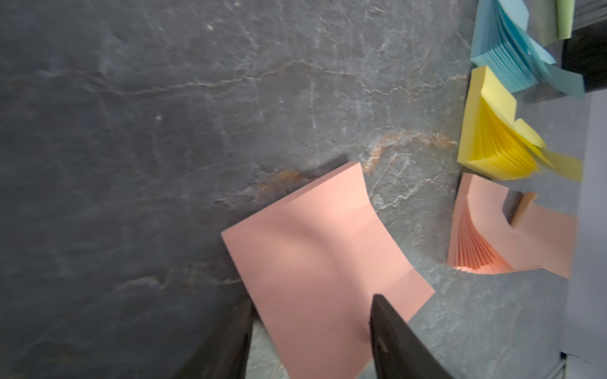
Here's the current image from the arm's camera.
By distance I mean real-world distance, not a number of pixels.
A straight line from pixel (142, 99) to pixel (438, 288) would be 22.7 centimetres long.
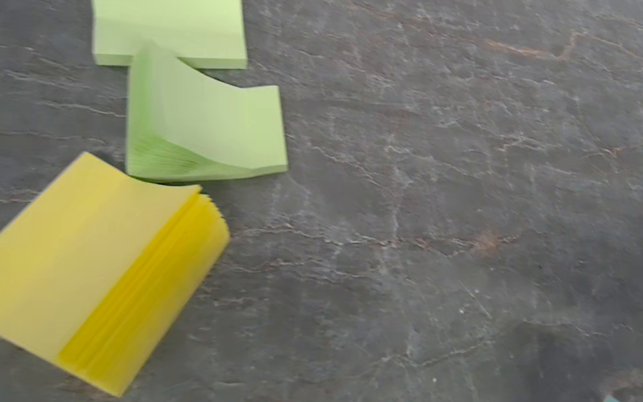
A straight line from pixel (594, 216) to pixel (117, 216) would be 29.1 centimetres long.
